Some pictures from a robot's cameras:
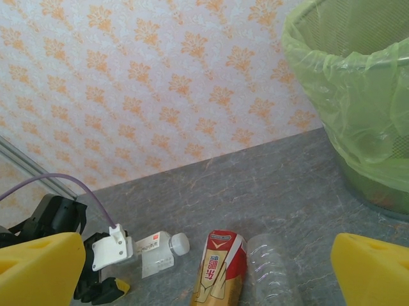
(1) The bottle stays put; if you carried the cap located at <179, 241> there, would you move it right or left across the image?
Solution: right
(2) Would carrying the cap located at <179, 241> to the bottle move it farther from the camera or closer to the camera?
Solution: closer
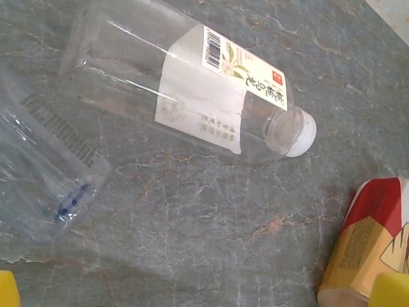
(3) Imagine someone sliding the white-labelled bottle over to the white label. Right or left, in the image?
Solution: right
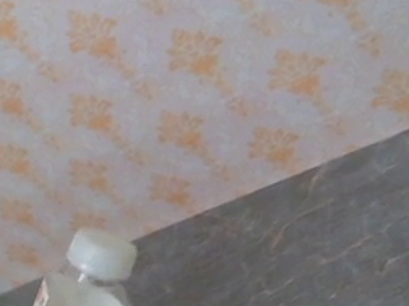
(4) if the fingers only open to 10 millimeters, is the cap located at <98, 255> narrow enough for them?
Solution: no
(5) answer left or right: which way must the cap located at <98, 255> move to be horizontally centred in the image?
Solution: right
